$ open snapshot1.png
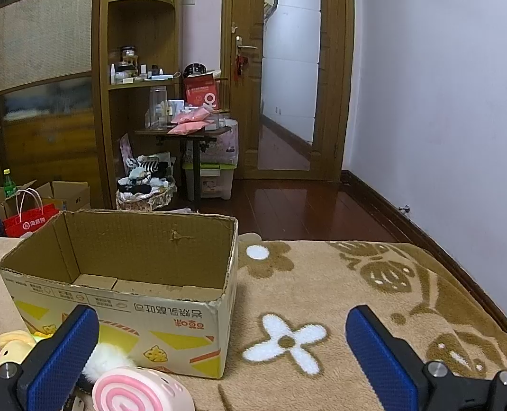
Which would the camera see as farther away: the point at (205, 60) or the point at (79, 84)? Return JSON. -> {"value": "point at (205, 60)"}
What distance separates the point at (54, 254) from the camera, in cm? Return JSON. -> {"value_cm": 32}
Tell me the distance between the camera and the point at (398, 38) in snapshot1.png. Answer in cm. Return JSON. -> {"value_cm": 136}
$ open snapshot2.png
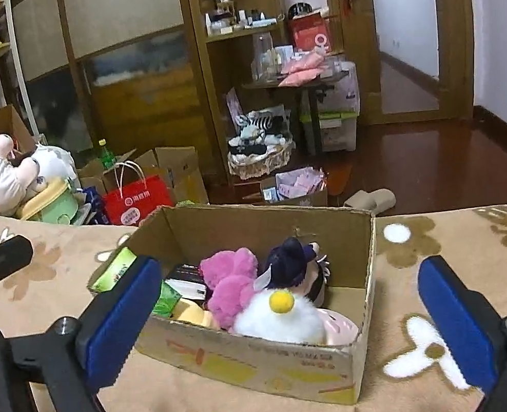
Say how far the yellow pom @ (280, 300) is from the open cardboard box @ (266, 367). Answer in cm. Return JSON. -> {"value_cm": 7}
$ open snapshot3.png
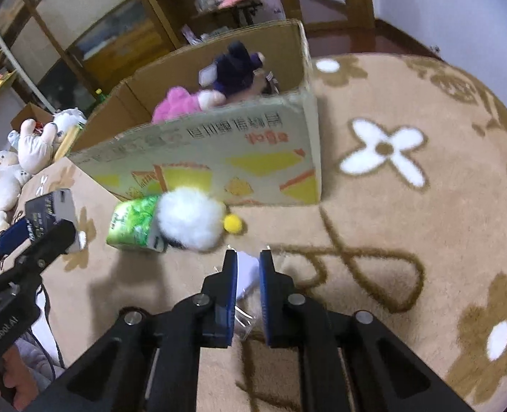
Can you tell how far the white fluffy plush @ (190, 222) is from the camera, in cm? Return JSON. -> {"value_cm": 17}
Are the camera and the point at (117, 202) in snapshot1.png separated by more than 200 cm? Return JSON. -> {"value": false}
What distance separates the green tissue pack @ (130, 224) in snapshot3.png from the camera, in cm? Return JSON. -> {"value_cm": 20}
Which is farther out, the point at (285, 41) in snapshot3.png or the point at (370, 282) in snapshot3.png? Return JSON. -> {"value": "point at (285, 41) in snapshot3.png"}
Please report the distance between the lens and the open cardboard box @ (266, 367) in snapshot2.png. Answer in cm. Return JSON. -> {"value_cm": 21}
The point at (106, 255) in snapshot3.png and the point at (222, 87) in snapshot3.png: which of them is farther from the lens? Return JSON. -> {"value": "point at (106, 255) in snapshot3.png"}
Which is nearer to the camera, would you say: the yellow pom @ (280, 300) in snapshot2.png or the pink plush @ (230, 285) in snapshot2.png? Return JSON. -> {"value": "yellow pom"}
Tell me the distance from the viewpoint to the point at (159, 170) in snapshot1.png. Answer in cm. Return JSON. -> {"value_cm": 140}
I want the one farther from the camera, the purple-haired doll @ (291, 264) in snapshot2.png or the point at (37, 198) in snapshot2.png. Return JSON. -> {"value": "point at (37, 198) in snapshot2.png"}
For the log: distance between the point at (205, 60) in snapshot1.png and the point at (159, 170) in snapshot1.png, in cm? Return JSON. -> {"value_cm": 82}
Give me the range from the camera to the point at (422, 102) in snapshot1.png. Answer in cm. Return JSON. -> {"value_cm": 128}
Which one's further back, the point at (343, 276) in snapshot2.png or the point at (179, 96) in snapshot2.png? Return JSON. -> {"value": "point at (179, 96) in snapshot2.png"}
